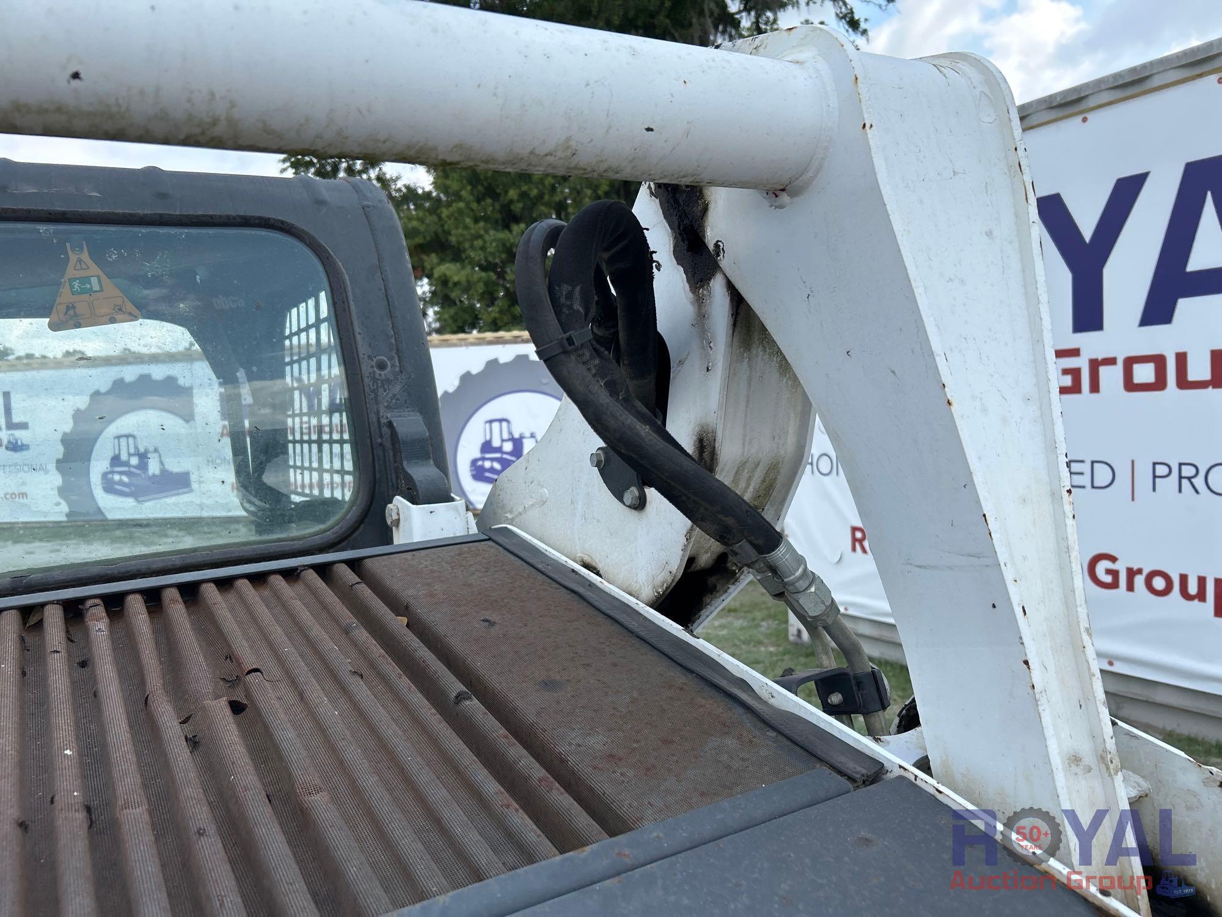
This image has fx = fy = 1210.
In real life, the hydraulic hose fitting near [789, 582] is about 10.3 cm long.
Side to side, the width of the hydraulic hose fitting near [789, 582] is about 4.1 cm.
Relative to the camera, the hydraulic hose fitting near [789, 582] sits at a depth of 101.9 cm.
